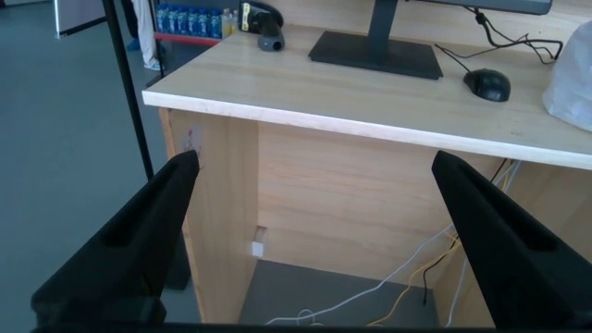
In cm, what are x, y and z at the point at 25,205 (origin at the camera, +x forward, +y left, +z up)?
(144.5, 131.3, -16.3)

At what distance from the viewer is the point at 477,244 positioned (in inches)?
3.91

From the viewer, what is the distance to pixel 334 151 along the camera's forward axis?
0.952 meters

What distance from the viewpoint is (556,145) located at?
1.150 ft

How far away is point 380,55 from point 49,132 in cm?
209.0

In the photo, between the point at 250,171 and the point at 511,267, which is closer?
the point at 511,267

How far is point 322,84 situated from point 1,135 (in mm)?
2257

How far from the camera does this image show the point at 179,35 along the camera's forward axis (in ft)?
5.651

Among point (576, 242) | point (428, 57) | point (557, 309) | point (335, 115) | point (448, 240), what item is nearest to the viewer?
point (557, 309)

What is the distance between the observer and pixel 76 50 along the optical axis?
2.564 metres

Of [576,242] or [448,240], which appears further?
[448,240]

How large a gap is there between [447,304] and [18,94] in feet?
9.391

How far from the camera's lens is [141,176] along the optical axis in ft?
5.158

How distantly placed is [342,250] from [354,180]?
0.355 meters

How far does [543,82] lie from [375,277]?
96.7cm

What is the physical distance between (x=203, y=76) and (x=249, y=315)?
3.275 ft

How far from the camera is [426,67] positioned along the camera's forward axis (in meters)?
0.529

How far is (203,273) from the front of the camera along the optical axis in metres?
0.673

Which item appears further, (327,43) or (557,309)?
(327,43)

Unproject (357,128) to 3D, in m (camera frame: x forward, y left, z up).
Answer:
(0.356, -0.071, 0.052)

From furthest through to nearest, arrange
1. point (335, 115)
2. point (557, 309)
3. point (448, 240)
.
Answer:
point (448, 240)
point (335, 115)
point (557, 309)

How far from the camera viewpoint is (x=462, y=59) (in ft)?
2.080

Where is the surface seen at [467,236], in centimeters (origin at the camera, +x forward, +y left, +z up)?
(10.7, -6.0, -2.3)
